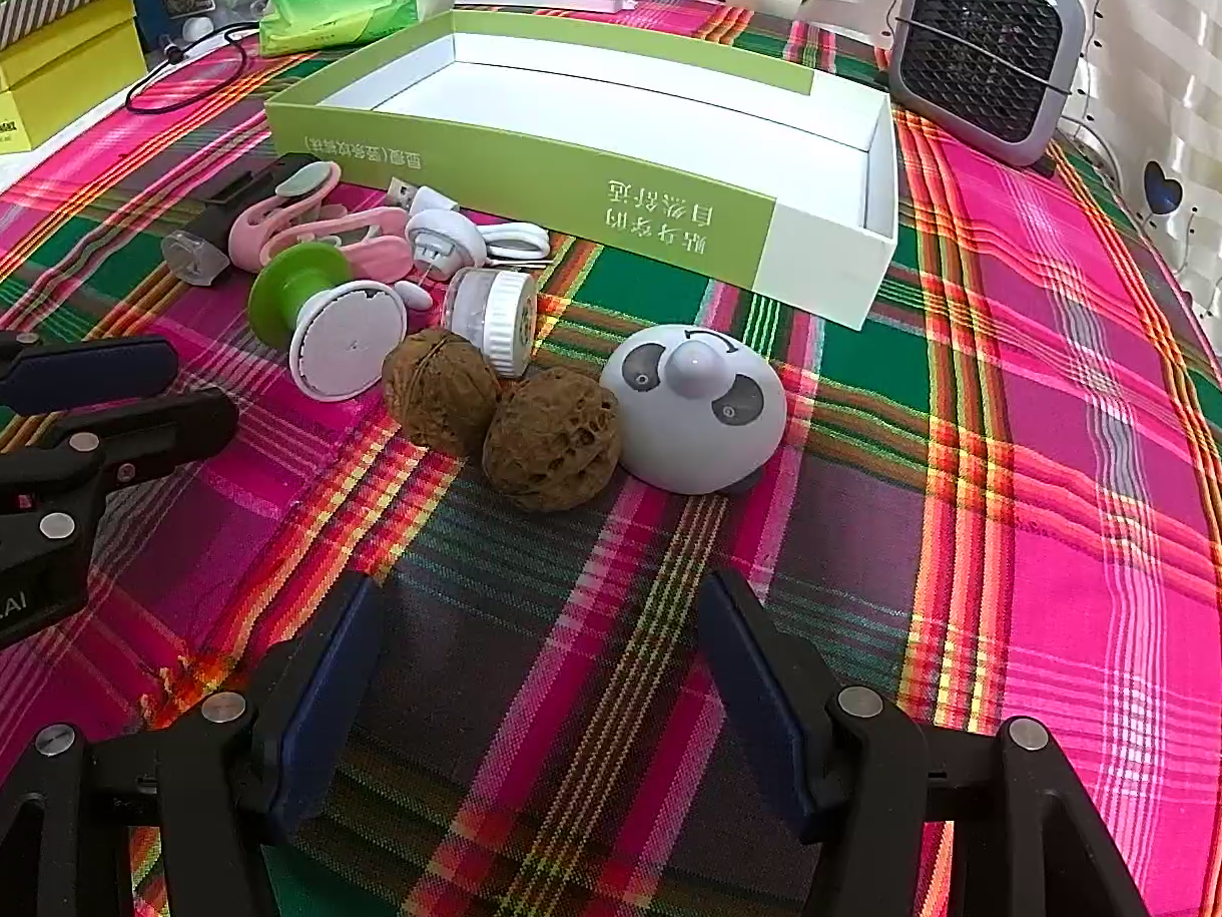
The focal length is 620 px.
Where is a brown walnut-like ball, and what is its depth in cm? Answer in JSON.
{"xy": [551, 448], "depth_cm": 12.0}
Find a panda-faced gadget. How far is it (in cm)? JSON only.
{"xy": [701, 399], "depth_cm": 13.3}
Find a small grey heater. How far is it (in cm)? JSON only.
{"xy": [991, 32], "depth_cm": 22.5}
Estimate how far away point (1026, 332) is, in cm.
17.5
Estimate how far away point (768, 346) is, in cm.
16.8
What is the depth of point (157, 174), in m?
0.261
